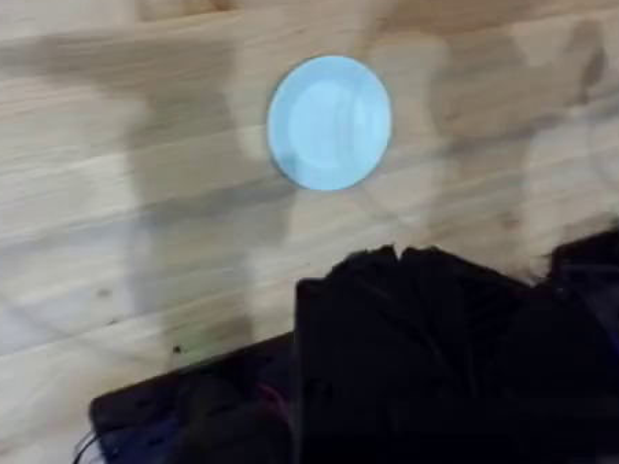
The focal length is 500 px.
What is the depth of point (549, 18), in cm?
48.6
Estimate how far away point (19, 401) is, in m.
0.409
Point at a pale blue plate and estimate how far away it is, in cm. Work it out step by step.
Location: (330, 116)
Opposite edges: (329, 56), (329, 190)
Apparent size = 190 - 56 = 134 px
Physical size ~ 11.4 cm
Distance = focal length * physical size / apparent size = 500 * 11.4 / 134 = 42.5 cm
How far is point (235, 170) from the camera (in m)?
0.424
